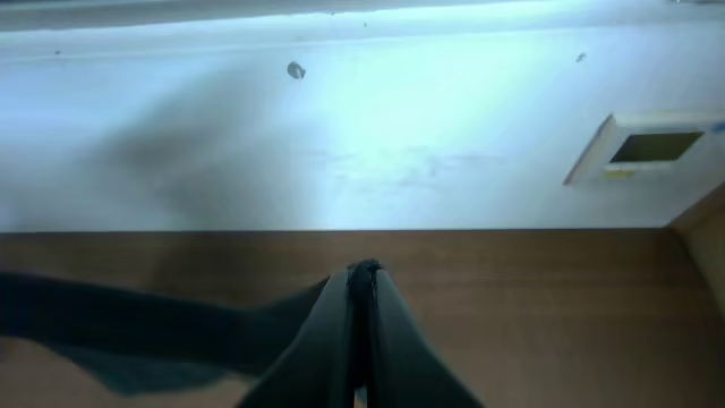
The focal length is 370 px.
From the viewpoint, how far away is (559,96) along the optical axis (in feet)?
1.284

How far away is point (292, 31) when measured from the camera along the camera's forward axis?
1.115 ft

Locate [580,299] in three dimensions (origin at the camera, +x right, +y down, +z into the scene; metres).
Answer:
(0.341, 0.150, 0.562)

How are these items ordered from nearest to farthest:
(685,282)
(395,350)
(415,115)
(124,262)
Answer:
(395,350)
(415,115)
(685,282)
(124,262)

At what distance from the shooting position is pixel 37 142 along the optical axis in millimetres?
478

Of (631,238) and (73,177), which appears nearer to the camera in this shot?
(73,177)

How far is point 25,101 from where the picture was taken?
42.1 cm

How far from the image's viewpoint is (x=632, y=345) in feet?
1.713

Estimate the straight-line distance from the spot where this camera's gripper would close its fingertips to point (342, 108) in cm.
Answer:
34.9

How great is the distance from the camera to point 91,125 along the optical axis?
44.8cm

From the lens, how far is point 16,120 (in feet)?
1.467

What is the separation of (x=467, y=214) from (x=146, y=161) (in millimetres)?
482

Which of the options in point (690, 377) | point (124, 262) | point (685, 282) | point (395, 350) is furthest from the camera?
point (124, 262)

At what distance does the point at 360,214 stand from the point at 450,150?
197mm

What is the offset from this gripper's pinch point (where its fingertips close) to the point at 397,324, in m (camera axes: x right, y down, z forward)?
(0.007, -0.012, -0.026)

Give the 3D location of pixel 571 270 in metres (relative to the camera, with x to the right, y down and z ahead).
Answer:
(0.342, 0.109, 0.589)

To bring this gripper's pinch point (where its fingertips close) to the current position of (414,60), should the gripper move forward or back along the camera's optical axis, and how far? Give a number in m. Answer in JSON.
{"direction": "forward", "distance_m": 0.264}

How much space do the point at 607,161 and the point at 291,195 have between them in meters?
0.432

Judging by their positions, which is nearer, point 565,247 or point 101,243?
point 565,247

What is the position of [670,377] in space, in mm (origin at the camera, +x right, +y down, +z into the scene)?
(423, 239, 497)

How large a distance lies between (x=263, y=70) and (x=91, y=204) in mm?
436

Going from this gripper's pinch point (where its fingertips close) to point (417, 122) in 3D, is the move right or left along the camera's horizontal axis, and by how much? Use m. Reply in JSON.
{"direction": "right", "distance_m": 0.068}

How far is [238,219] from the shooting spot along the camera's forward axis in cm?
62.6

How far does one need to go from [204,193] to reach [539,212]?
52.5 cm

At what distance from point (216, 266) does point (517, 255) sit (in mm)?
507

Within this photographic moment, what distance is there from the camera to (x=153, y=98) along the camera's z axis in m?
0.408

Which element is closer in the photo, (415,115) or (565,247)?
(415,115)
